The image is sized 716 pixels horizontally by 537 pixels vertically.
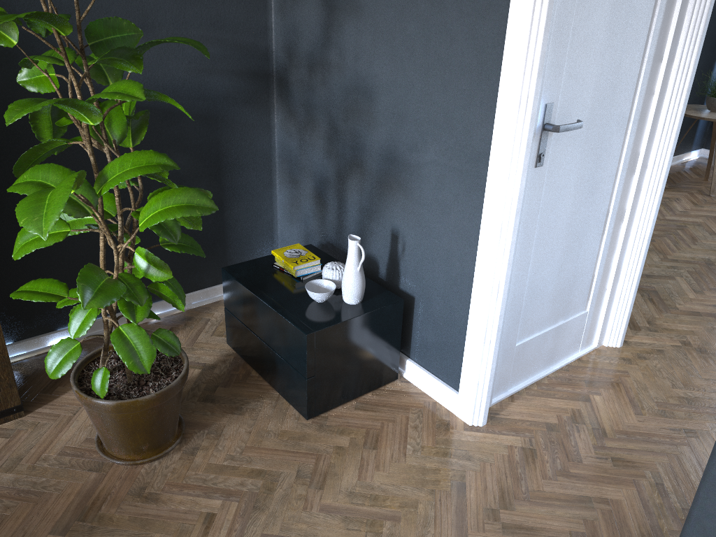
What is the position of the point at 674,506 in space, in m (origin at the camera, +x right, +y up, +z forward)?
(1.04, -0.75, 2.03)

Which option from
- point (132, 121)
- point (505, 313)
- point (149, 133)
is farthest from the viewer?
point (149, 133)

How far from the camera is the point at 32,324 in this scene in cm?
263

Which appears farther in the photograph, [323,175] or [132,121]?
[323,175]

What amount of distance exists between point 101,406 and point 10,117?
912 mm

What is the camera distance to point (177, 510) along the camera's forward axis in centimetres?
195

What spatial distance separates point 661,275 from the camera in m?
3.60

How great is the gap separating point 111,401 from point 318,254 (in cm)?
114

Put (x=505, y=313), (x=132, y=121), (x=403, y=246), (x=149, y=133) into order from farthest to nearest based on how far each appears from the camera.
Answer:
(x=149, y=133), (x=403, y=246), (x=505, y=313), (x=132, y=121)

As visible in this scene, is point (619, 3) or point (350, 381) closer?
point (619, 3)

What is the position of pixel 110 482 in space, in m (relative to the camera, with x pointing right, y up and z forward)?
(-0.82, -0.67, 2.04)

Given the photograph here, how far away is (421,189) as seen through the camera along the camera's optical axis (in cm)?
229

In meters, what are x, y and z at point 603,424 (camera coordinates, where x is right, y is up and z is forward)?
(0.95, -0.56, 2.39)

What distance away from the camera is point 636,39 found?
85.5 inches

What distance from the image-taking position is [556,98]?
2005 millimetres

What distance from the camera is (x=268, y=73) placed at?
9.41 feet

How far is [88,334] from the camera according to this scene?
280 centimetres

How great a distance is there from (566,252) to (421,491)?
107cm

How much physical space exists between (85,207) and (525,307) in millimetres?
1587

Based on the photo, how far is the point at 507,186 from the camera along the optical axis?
1.93 m

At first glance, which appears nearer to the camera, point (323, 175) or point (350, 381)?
point (350, 381)

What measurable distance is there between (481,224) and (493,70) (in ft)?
1.58

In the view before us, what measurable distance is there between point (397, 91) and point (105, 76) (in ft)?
3.30
